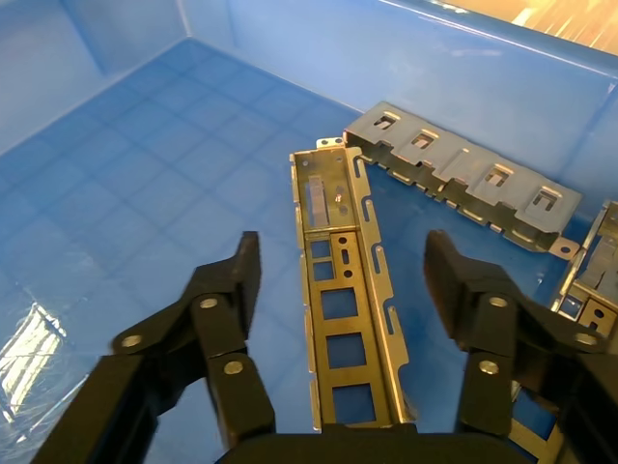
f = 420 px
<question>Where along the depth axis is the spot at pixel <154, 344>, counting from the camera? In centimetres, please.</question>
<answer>10.4</answer>
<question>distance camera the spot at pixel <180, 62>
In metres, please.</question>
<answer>0.293</answer>
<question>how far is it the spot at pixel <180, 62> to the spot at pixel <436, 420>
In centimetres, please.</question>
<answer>27.1</answer>
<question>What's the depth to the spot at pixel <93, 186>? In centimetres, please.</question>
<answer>23.2</answer>
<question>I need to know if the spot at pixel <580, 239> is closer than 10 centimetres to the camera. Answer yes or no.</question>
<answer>No</answer>
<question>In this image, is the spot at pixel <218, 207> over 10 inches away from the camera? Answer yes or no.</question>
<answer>No</answer>
